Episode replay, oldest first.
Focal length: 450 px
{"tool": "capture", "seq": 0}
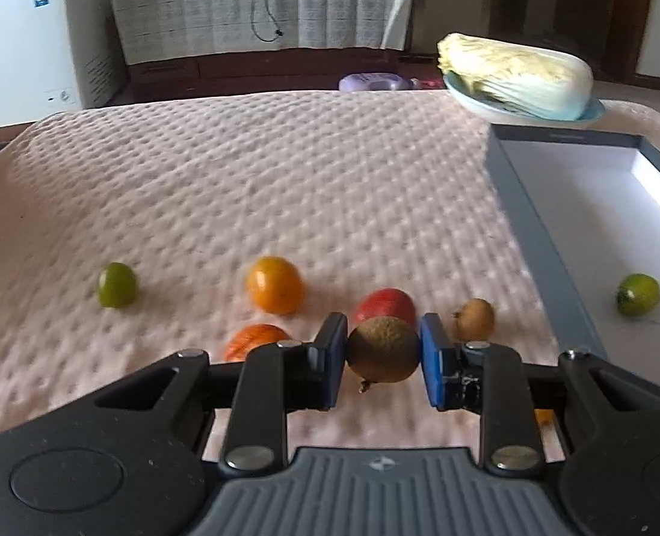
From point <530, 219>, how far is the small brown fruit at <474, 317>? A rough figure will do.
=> approx. 91 millimeters
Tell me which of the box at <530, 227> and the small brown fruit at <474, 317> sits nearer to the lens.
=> the small brown fruit
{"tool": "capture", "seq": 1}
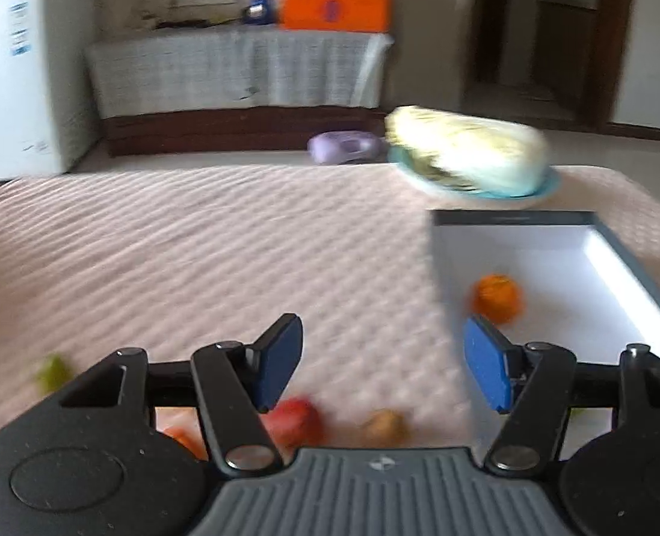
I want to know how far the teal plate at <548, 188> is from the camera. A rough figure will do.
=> approx. 472 millimeters
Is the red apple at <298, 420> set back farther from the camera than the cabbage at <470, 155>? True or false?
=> false
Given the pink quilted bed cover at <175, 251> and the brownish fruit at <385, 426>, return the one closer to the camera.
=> the brownish fruit
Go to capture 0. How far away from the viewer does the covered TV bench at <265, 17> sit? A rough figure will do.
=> approx. 1548 millimeters
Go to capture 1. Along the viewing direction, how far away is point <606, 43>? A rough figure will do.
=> approx. 2068 millimeters
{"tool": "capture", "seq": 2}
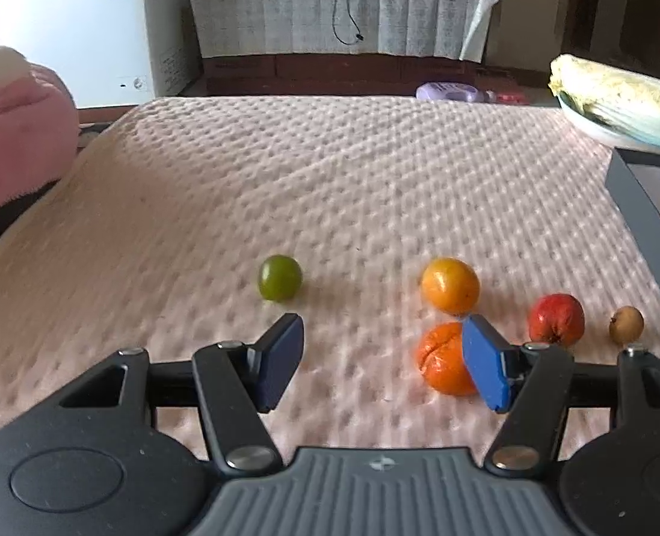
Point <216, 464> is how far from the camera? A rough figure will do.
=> approx. 64 millimeters
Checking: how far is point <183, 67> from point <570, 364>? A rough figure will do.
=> approx. 2099 millimeters
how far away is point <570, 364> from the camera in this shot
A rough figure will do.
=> approx. 92 millimeters
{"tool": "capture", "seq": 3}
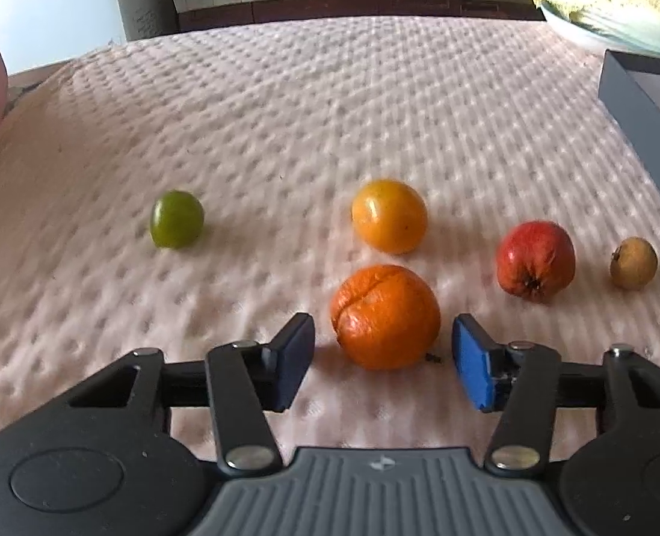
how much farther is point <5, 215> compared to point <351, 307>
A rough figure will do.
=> approx. 97 millimeters
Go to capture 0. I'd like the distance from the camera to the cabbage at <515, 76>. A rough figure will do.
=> approx. 456 millimeters
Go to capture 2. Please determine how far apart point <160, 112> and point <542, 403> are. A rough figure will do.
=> approx. 573 millimeters
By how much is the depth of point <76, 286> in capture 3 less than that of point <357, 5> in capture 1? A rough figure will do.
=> 1297 millimeters
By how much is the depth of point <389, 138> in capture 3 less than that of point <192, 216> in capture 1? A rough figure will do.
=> 190 millimeters
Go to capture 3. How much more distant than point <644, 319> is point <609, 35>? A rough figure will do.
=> approx. 204 millimeters
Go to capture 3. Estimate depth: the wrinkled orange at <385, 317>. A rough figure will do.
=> approx. 148 millimeters
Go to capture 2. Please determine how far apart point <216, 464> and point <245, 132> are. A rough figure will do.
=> approx. 456 millimeters
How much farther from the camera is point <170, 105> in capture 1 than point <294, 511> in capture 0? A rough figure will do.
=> 1648 millimeters
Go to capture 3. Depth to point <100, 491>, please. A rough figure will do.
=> approx. 54 millimeters
